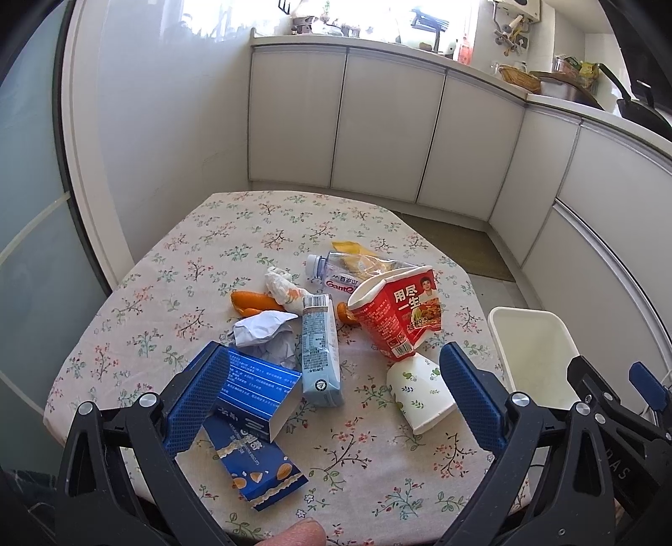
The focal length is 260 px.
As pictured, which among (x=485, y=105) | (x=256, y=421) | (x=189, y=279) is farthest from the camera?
(x=485, y=105)

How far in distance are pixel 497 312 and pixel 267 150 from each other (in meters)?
1.09

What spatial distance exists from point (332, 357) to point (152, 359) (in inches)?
9.03

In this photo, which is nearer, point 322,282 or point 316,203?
point 322,282

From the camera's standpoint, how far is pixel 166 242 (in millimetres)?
433

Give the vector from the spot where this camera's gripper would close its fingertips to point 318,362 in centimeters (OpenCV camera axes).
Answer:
(-1.6, 4.9, 10.7)

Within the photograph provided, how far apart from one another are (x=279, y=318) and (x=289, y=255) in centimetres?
20.1

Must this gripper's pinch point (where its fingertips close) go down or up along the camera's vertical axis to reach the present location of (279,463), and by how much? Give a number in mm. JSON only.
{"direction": "down", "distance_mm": 131}

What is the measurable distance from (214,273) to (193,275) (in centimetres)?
3.7

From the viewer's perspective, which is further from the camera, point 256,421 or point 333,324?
point 333,324

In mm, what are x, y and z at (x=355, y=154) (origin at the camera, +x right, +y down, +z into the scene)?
(84, -518, 1031)

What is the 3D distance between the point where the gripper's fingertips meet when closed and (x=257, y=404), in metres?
0.11

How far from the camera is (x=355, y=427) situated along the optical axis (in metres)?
0.23

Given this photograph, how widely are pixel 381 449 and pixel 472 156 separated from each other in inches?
45.80

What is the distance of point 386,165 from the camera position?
1047mm

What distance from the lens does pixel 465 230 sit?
3.881 feet

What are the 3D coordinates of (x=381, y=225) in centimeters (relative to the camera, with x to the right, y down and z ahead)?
(10.2, -10.7, 55.6)

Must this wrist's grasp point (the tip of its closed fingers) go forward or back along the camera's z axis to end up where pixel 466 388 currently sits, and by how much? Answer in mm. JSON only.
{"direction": "back", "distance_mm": 49}

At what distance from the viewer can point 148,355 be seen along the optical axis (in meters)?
0.26

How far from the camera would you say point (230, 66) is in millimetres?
666

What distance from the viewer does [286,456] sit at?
0.19 m

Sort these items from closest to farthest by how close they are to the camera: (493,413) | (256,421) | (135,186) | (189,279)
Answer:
1. (493,413)
2. (256,421)
3. (189,279)
4. (135,186)

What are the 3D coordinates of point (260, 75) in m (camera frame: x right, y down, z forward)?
(-0.316, -0.840, 0.823)

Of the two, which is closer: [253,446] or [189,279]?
[253,446]

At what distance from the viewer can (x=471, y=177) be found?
101.6cm

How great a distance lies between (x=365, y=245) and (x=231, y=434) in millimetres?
390

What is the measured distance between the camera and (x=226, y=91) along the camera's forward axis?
0.71 m
